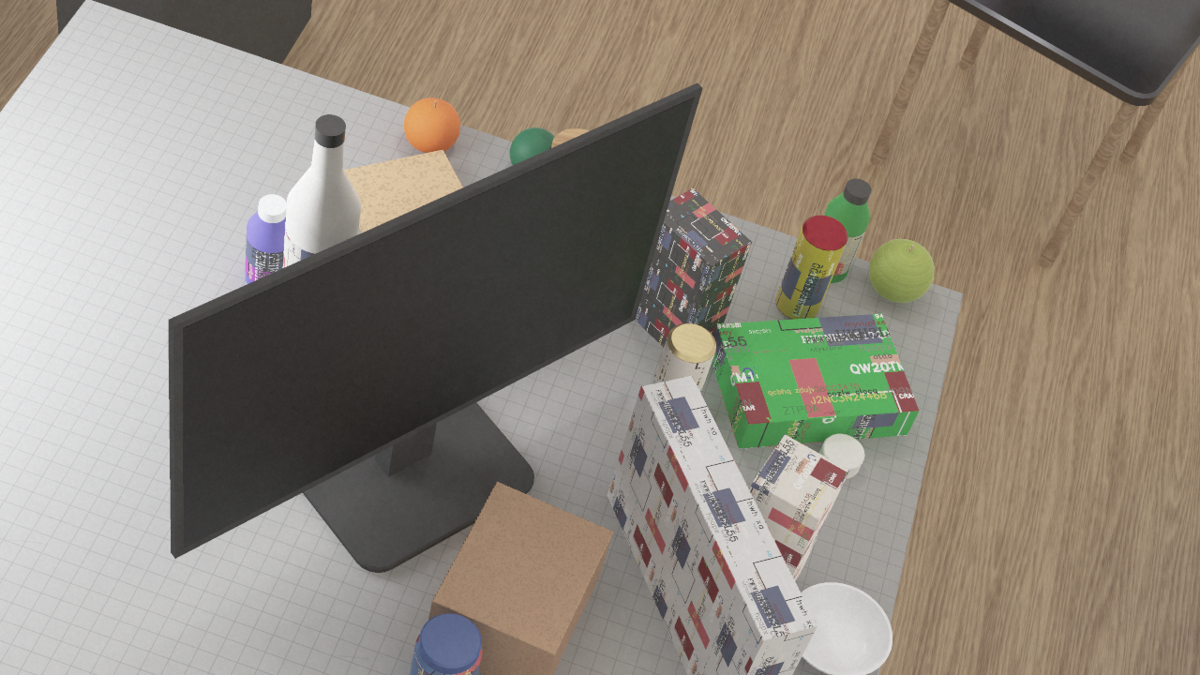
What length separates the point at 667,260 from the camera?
2.048 meters

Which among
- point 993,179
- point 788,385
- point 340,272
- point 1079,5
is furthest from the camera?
point 993,179

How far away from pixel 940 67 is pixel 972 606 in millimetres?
1295

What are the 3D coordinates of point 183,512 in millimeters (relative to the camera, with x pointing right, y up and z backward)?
(-381, -160, -1708)

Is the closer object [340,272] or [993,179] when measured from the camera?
[340,272]

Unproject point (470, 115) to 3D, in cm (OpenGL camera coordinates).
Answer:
(-24.6, 42.0, -354.0)

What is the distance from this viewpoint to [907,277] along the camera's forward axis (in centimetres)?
218.7

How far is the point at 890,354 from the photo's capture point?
2121 mm

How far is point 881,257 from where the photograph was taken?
220.2 centimetres

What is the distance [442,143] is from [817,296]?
48.0 centimetres

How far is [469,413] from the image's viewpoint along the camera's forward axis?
2.016 meters

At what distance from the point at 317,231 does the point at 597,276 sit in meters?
0.290

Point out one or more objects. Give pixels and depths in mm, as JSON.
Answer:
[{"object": "monitor", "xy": [414, 346], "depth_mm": 1766}, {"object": "box", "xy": [692, 268], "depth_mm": 2021}]

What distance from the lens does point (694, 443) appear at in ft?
5.935

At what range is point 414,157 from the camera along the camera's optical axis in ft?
7.275

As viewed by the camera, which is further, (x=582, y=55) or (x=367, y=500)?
(x=582, y=55)

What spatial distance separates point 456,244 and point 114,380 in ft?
1.643

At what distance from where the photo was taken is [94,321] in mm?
2021
